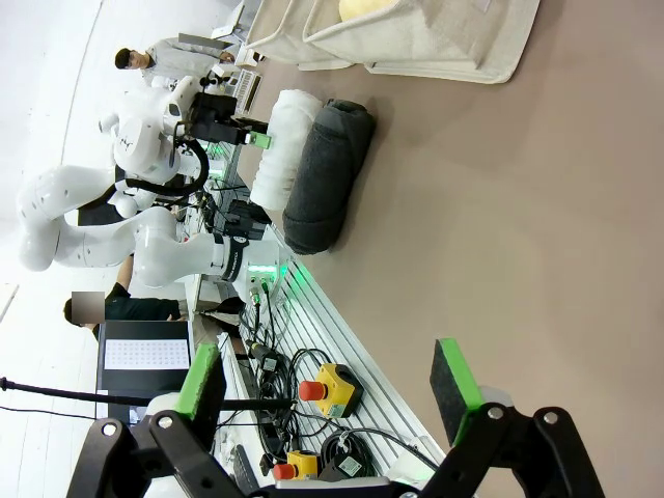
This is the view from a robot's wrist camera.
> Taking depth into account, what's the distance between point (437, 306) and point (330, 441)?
Just about 470 mm.
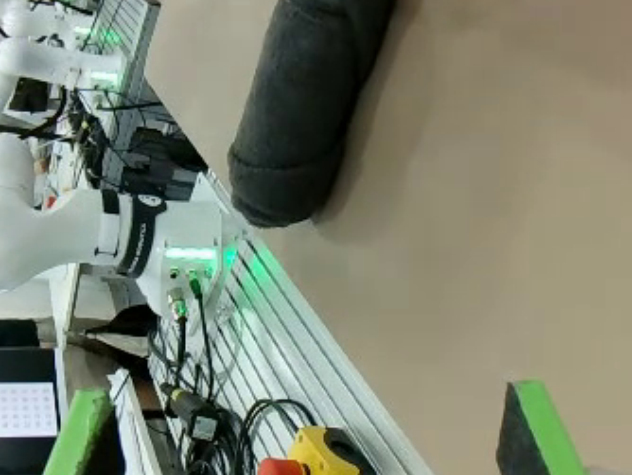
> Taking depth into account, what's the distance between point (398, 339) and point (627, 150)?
Just about 189 mm.
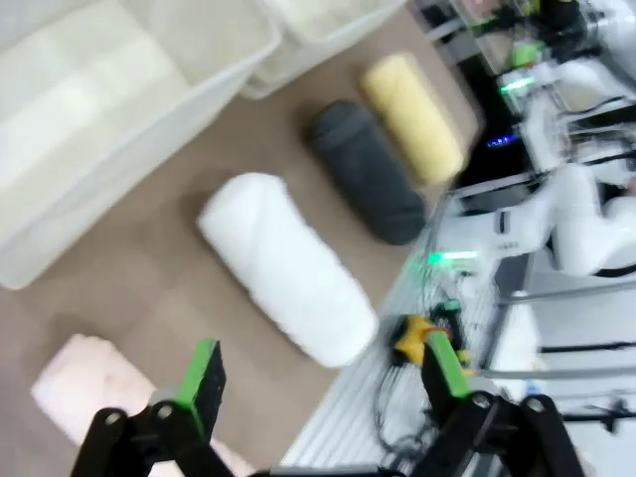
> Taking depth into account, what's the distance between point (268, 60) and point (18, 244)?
Just about 294 mm.
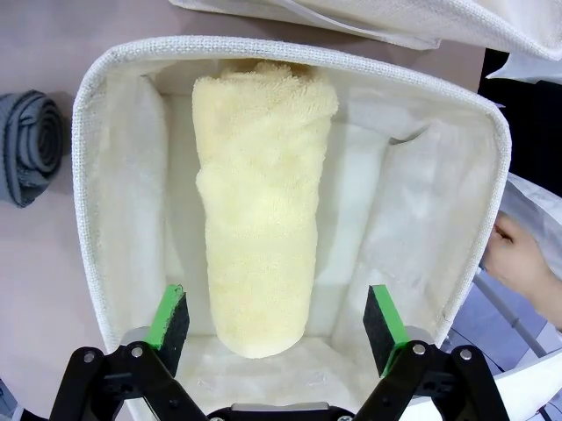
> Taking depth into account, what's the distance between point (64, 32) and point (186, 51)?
Just about 168 mm.
